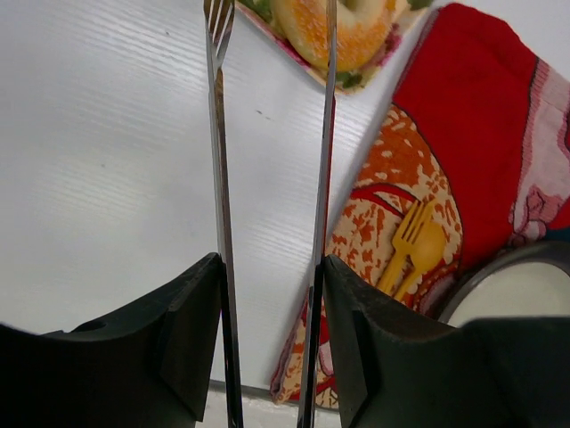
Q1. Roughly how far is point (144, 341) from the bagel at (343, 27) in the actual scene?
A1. 225 millimetres

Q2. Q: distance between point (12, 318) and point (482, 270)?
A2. 396 millimetres

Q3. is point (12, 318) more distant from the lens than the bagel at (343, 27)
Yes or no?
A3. yes

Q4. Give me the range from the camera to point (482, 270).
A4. 314 millimetres

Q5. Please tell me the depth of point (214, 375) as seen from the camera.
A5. 326 millimetres

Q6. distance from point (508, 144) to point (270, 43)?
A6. 224 millimetres

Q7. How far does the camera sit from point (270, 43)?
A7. 251 millimetres

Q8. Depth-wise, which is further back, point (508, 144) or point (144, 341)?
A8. point (508, 144)

